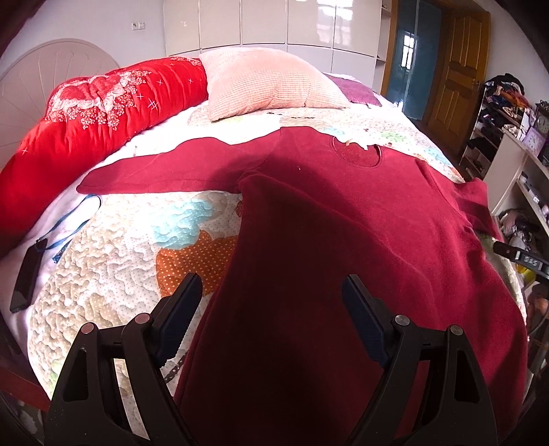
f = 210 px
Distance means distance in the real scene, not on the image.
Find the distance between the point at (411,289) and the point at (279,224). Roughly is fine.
6 inches

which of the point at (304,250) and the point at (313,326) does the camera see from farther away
the point at (304,250)

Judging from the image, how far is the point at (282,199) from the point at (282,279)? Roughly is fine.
4 inches

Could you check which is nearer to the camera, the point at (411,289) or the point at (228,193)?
the point at (411,289)

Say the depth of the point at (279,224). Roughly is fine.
9 inches

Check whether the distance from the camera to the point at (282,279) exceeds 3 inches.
yes

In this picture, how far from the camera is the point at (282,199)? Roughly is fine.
10 inches

